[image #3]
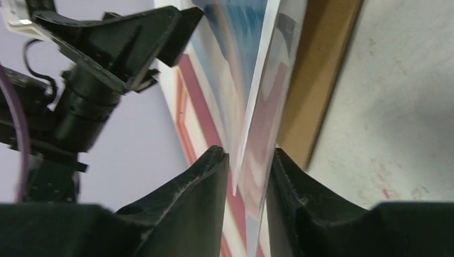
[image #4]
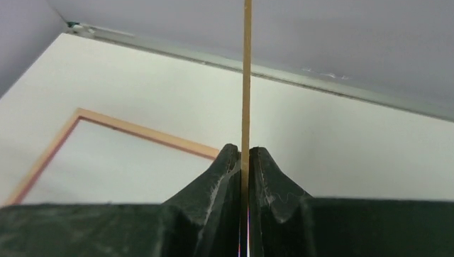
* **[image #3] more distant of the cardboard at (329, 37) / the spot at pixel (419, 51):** the cardboard at (329, 37)
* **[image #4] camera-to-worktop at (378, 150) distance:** 0.501 metres
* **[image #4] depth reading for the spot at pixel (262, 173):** 0.104 metres
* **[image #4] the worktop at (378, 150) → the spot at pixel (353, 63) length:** 0.162 metres
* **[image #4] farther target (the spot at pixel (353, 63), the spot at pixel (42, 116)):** the spot at pixel (42, 116)
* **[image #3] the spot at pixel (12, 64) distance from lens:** 0.767 metres
